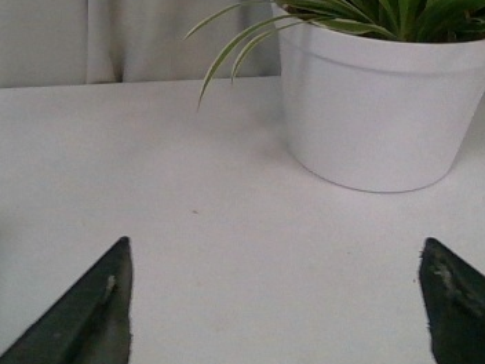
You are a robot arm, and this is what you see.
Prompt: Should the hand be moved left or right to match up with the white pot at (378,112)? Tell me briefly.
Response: Right, no doubt.

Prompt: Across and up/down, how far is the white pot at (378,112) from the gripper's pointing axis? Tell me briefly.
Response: It's 99 mm to the right and 110 mm down.

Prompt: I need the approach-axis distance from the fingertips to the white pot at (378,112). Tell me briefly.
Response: Around 255 mm to go.

